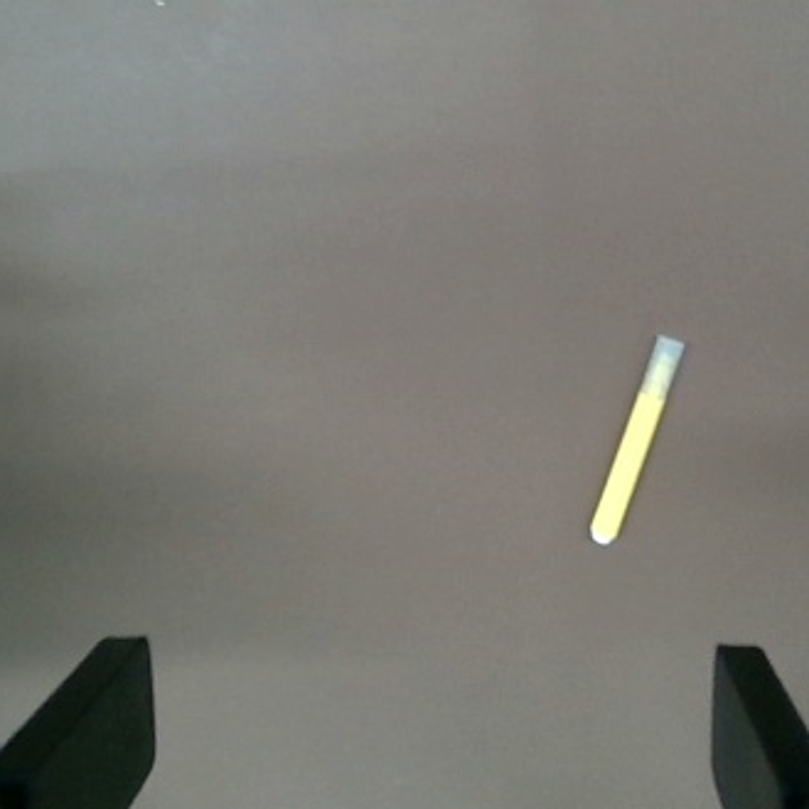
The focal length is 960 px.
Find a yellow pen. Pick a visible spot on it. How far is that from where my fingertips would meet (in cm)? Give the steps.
Where the fingertips would meet: pixel (442, 665), depth ≈ 16.4 cm
Yellow pen: pixel (665, 352), depth ≈ 55.3 cm
Forward = object depth − fingertip depth = 55.3 − 16.4 = 38.9 cm
Right of the fingertips ≈ 10.3 cm
Down from the fingertips ≈ -4.0 cm
Distance = √(forward² + right² + down²) = √(38.9² + 10.3² + (-4.0)²) = 40.4 cm
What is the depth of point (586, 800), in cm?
61.9
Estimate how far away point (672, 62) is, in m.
0.521
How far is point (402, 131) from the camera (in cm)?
54.5
